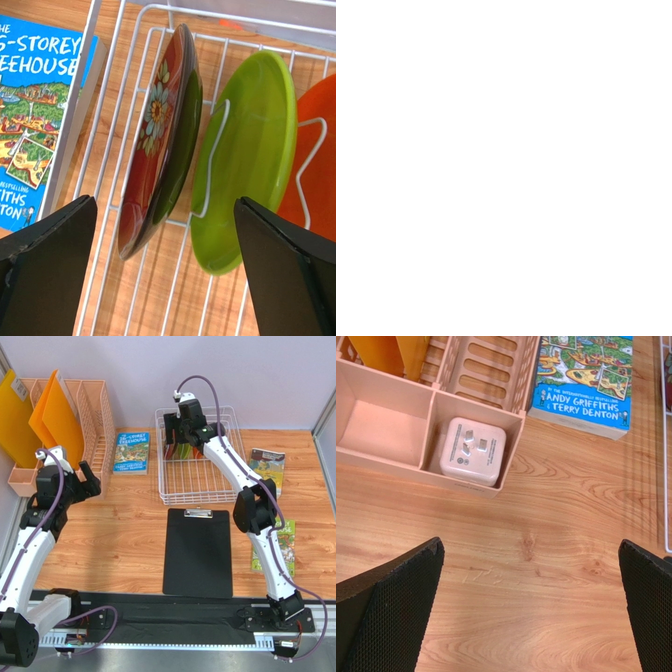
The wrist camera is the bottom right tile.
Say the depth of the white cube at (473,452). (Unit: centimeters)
29.2 cm.
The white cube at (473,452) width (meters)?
0.057 m.
